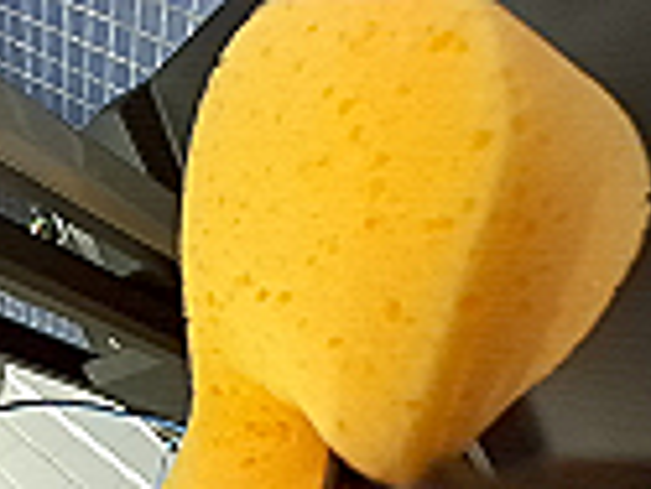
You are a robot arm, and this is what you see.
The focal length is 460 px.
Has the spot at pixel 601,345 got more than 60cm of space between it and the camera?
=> No.
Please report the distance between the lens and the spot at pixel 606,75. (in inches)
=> 9.1
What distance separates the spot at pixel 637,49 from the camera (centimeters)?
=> 22.3
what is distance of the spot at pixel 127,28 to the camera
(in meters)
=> 0.704
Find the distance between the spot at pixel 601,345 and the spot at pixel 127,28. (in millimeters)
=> 757
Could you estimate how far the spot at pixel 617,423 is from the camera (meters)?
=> 0.271
